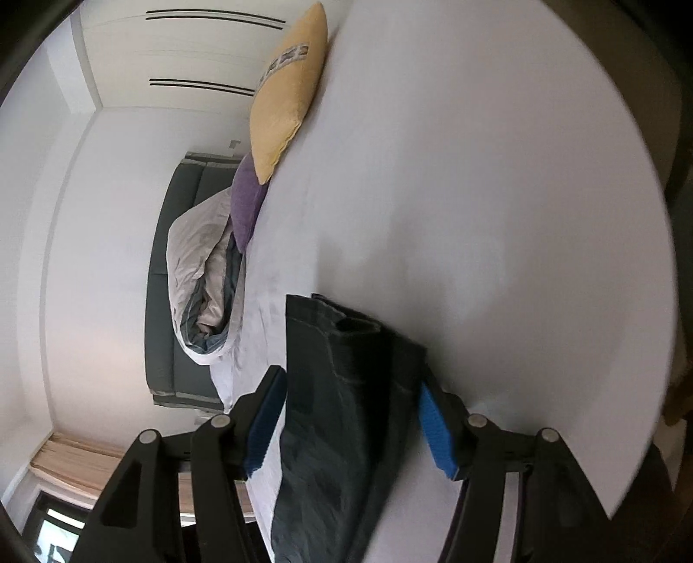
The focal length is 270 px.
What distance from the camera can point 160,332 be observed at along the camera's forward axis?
154.5cm

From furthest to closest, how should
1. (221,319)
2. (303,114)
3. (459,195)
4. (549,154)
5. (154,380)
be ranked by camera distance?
1. (154,380)
2. (221,319)
3. (303,114)
4. (459,195)
5. (549,154)

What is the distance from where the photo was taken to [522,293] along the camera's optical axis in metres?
0.090

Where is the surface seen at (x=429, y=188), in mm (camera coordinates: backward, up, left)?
(-141, 64, -49)

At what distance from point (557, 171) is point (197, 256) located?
1.158m

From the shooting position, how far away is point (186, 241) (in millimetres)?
1038

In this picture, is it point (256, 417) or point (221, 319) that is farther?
point (221, 319)

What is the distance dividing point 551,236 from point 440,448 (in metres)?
0.089

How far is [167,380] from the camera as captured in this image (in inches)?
60.64

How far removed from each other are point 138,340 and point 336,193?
2043mm

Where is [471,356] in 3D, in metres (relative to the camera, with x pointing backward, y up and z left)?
(-0.110, -0.026, -0.057)

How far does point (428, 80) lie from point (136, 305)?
7.041ft

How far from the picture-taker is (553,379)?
0.239ft

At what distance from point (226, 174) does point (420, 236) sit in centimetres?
206.4

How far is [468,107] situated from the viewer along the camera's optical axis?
0.111 meters

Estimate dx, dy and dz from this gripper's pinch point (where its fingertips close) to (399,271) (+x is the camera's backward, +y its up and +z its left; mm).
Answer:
(-34, 53, -32)

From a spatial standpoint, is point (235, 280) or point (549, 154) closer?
point (549, 154)

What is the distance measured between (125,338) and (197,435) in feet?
7.095

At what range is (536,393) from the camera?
78 mm

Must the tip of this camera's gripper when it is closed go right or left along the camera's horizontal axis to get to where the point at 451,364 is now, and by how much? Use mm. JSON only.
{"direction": "right", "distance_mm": 50}

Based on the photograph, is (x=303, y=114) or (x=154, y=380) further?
(x=154, y=380)

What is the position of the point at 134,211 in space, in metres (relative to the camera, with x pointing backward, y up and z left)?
(-1.498, 0.673, 1.642)

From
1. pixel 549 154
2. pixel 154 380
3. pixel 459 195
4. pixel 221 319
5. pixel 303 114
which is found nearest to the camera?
pixel 549 154

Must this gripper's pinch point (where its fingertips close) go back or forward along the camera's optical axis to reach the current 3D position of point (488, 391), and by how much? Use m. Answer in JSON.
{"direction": "back", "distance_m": 0.030}

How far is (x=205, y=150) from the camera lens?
1.741m

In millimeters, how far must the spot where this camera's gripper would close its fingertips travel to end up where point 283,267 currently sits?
316

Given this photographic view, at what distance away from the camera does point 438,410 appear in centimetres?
8.6
